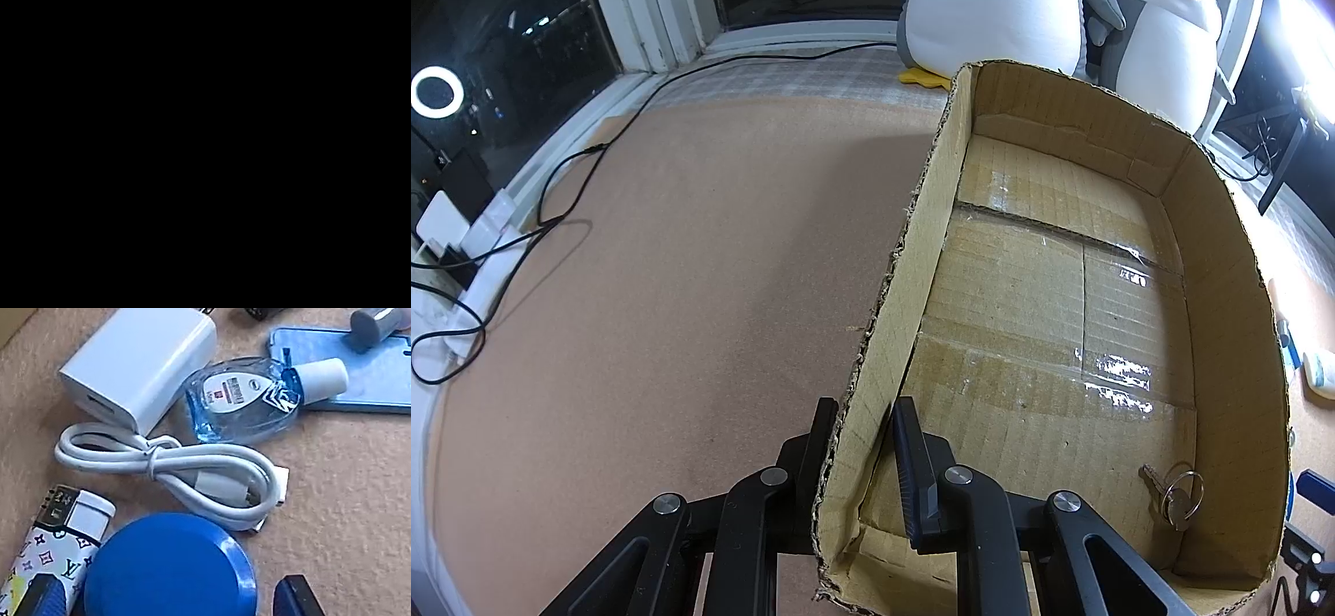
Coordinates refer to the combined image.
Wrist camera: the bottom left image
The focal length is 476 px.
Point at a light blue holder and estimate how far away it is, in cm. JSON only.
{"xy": [388, 371], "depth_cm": 16.7}
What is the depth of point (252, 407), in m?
0.149
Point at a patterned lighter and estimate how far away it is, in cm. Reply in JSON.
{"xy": [50, 555], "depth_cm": 14.0}
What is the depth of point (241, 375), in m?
0.154
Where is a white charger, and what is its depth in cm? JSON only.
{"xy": [143, 359], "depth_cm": 15.3}
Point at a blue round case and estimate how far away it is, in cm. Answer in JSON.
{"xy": [169, 593], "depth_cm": 12.8}
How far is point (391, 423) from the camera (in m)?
0.162
